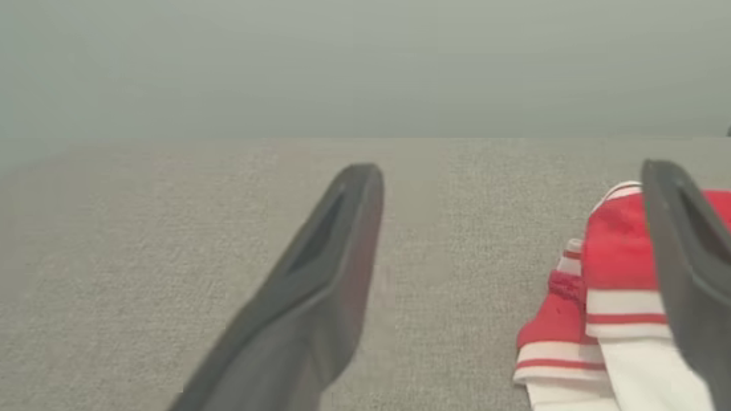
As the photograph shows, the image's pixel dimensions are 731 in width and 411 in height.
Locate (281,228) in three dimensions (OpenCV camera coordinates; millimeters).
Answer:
(-43, 12, 373)

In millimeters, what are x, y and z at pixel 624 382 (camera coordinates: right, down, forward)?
(89, 63, 220)

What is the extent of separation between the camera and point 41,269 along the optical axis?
1.228ft

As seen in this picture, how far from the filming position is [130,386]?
0.294 meters

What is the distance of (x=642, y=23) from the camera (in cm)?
64.2

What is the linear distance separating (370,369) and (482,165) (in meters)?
0.179

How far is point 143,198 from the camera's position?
42.5 centimetres

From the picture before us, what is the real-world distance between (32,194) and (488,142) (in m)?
0.285

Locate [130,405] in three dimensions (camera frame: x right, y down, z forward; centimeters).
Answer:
(-8.8, 7.6, 28.6)

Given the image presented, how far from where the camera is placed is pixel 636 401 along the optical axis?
0.705 ft

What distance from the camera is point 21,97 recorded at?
30.88 inches

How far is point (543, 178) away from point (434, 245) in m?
0.094

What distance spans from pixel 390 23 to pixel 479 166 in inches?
12.51

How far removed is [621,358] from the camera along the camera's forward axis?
8.76 inches

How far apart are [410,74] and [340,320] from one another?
646mm

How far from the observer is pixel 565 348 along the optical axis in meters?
0.255

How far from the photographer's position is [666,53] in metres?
0.658

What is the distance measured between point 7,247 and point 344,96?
40.2 centimetres
